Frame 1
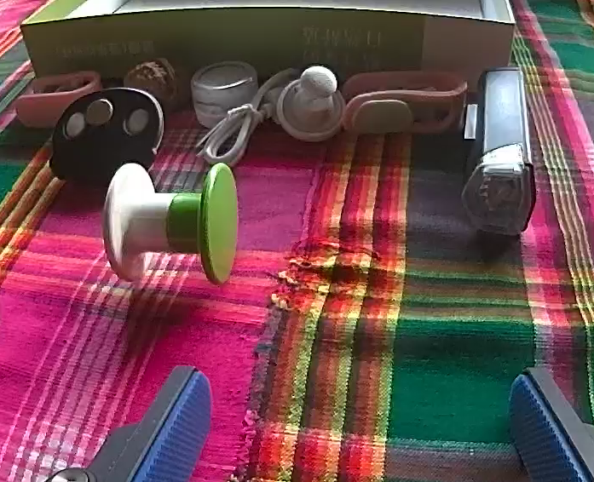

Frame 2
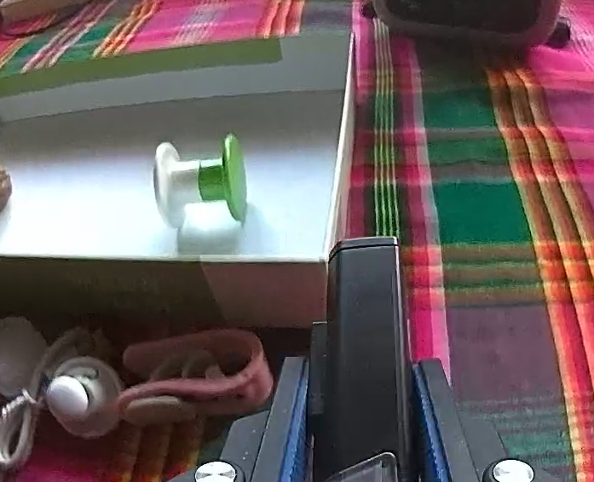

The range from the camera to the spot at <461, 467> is 77 millimeters.
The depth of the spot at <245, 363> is 155 millimeters.
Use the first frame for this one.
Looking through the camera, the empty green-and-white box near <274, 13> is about 203 millimeters away.
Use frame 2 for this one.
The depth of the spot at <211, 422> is 155 millimeters.
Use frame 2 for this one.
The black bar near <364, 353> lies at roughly 108 millimeters from the camera.
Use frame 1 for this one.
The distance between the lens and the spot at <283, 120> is 189 millimeters.
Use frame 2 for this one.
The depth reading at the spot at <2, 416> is 150 millimeters.
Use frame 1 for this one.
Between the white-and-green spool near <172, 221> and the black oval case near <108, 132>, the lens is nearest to the white-and-green spool.
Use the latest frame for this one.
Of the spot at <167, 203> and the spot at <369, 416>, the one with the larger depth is the spot at <167, 203>.
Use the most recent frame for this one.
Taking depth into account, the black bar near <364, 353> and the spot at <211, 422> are 70 millimeters apart.
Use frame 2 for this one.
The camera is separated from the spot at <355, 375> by 106 millimeters.
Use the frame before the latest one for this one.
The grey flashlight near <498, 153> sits 145 millimeters from the camera.
